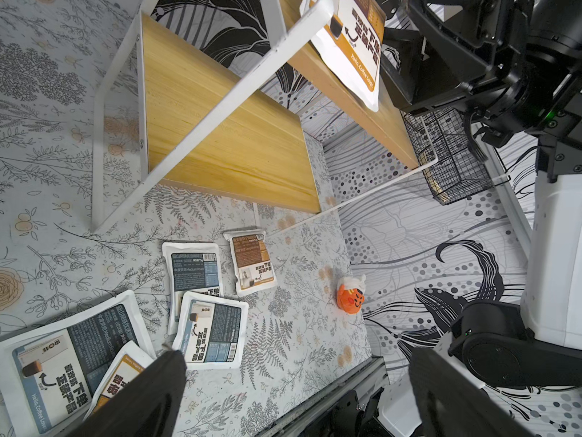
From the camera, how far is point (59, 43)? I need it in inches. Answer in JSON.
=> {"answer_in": 14.3}
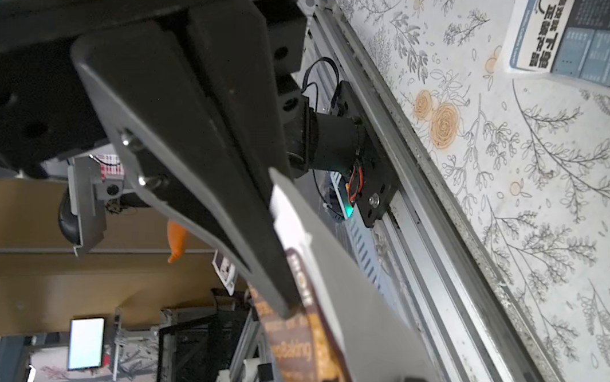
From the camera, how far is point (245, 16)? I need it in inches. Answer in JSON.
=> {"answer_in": 4.5}
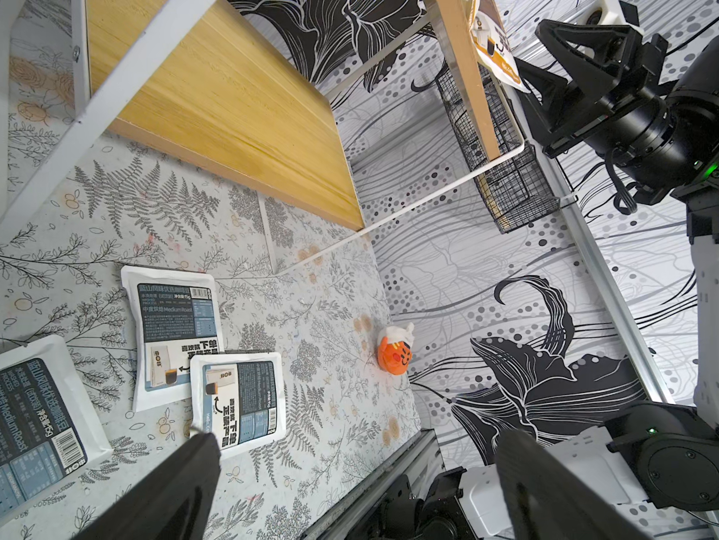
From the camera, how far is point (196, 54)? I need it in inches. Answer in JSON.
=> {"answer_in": 9.1}
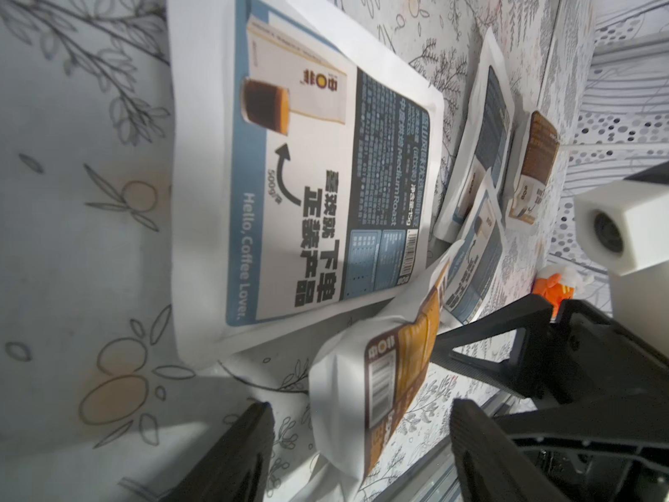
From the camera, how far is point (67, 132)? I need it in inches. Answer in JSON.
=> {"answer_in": 2.4}
